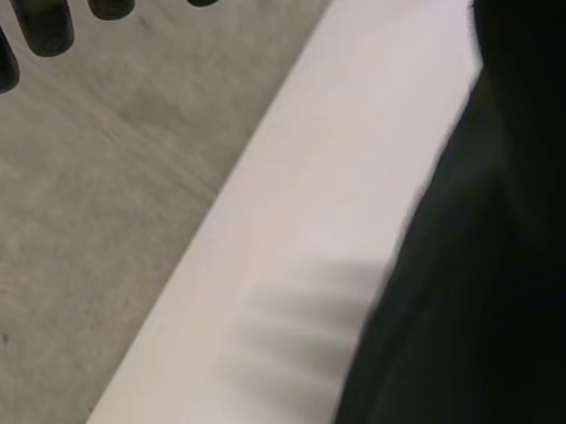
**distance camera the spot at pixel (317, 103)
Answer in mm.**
Estimated at 516 millimeters.

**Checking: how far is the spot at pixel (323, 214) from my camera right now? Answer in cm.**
Looks like 39.9 centimeters.

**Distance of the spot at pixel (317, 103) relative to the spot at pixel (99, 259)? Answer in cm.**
About 23.9 centimeters.

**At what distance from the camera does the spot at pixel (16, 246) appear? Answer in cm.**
Around 47.2 centimeters.

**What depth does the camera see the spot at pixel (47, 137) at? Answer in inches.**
Around 19.3 inches.

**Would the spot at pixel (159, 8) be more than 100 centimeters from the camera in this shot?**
No.

